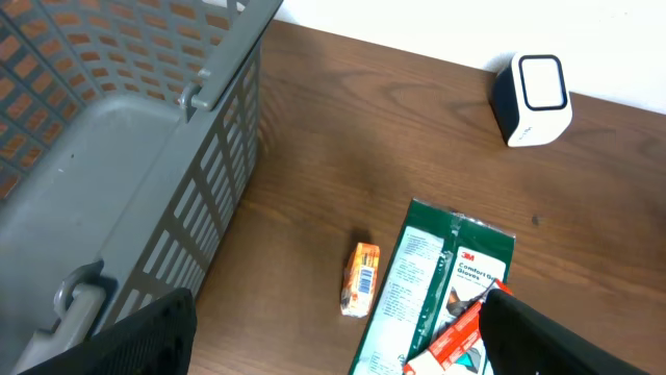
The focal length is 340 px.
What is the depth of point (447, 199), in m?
0.477
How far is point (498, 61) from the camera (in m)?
0.577
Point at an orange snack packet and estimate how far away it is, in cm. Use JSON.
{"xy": [359, 282], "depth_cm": 36.2}
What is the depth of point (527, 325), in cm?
7.4
